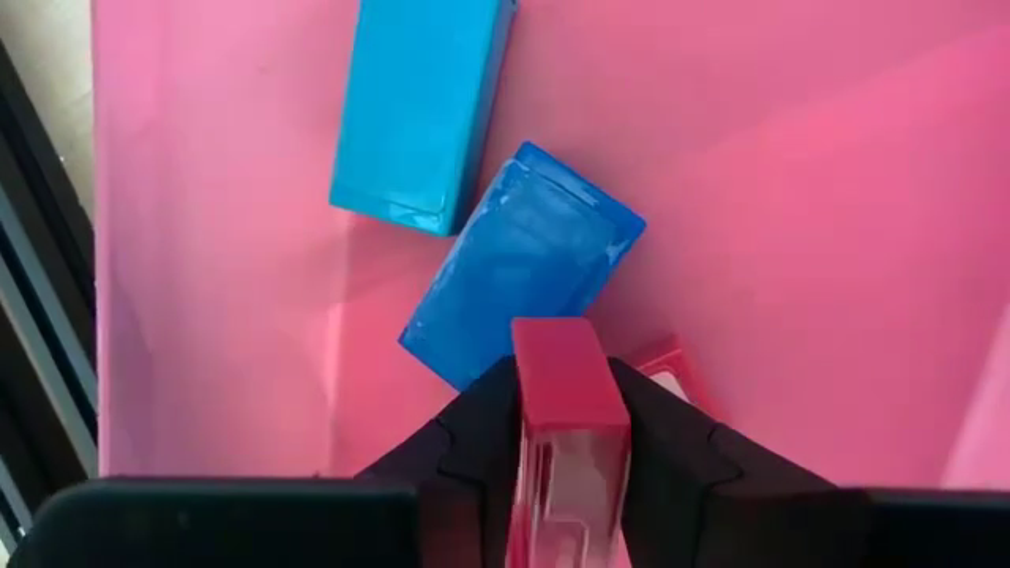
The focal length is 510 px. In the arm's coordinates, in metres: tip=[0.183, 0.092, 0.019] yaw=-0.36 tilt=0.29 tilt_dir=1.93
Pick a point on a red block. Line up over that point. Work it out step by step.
Red block: pixel (561, 395)
Going straight down, the gripper lands at: (557, 378)
Gap right in the picture ≈ 0.003 m
Gap up in the picture ≈ 0.004 m
Picture right, in the arm's axes = (cos(yaw), sin(yaw)) = (cos(-0.36), sin(-0.36)) = (0.936, -0.352)
Picture up, in the arm's axes = (-sin(yaw), cos(yaw)) = (0.352, 0.936)
Move = gap right * picture right + gap up * picture up = 0.003 * (0.936, -0.352) + 0.004 * (0.352, 0.936) = (0.004, 0.003) m
Target = tip + move = (0.183, 0.092) + (0.004, 0.003) = (0.187, 0.095) m
Length of the move = sqrt(0.004^2 + 0.003^2) = 0.005 m
Lined up before moving (within 0.02 m)? 0.005 < 0.02, so yes
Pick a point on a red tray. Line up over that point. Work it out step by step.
Red tray: pixel (789, 237)
Going straight down, the gripper lands at: (557, 378)
Gap right in the picture ≈ 0.054 m
Gap up in the picture ≈ 0.029 m
Picture right, in the arm's axes = (cos(yaw), sin(yaw)) = (cos(-0.36), sin(-0.36)) = (0.936, -0.352)
Picture up, in the arm's axes = (-sin(yaw), cos(yaw)) = (0.352, 0.936)
Move = gap right * picture right + gap up * picture up = 0.054 * (0.936, -0.352) + 0.029 * (0.352, 0.936) = (0.061, 0.008) m
Target = tip + move = (0.183, 0.092) + (0.061, 0.008) = (0.244, 0.100) m
Length of the move = sqrt(0.061^2 + 0.008^2) = 0.062 m
Lined up before moving (within 0.02 m)? 0.062 >= 0.02, so no
